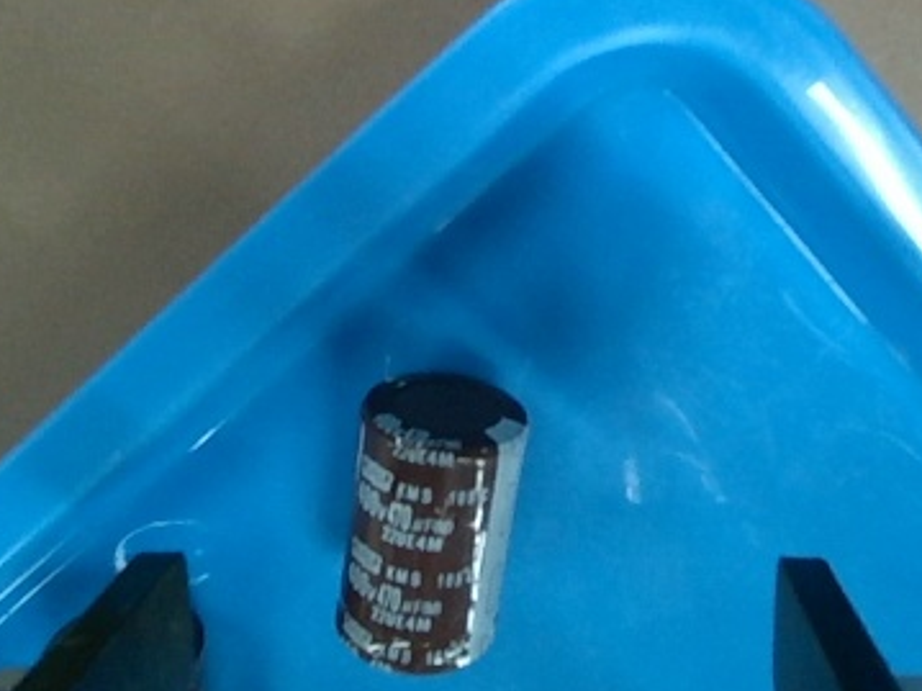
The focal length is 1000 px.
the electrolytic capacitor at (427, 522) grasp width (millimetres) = 27
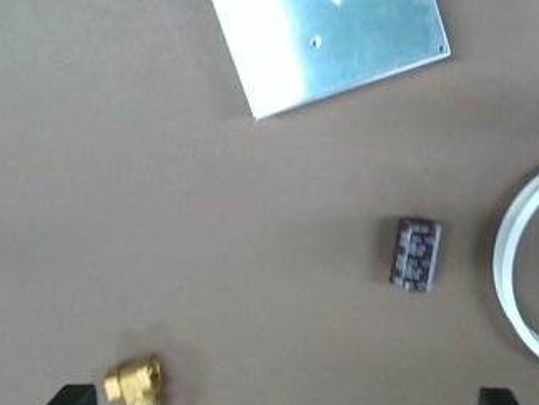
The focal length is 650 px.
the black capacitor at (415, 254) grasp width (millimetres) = 31
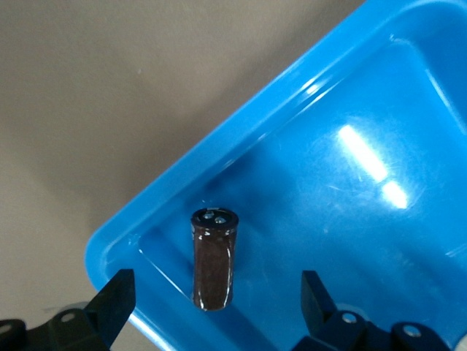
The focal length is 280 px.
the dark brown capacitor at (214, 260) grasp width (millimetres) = 23
